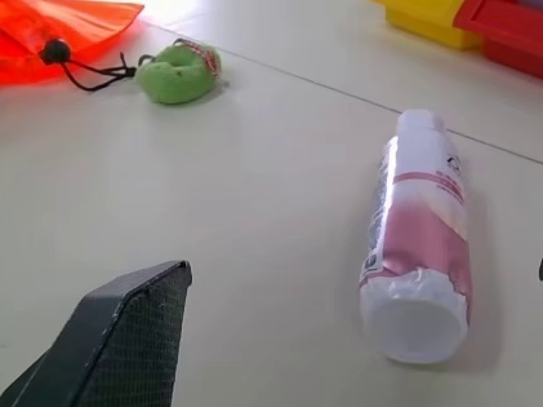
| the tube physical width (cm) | 3.6 |
